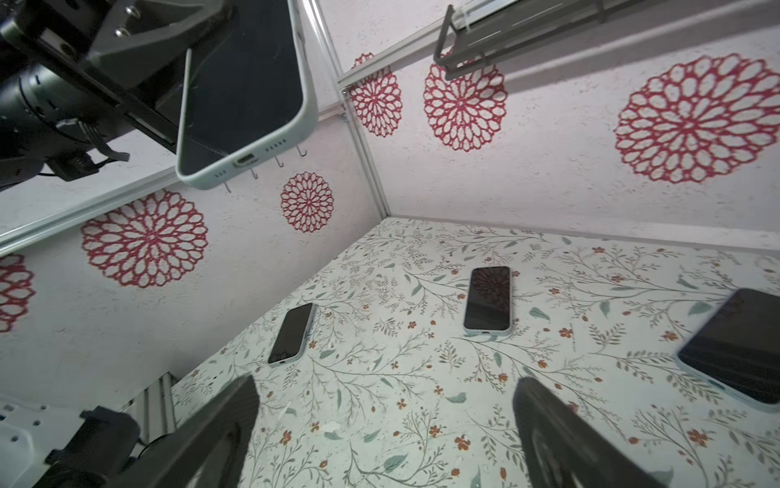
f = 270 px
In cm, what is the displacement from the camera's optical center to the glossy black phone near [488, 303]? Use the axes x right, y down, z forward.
(17.0, 10.6, 45.9)
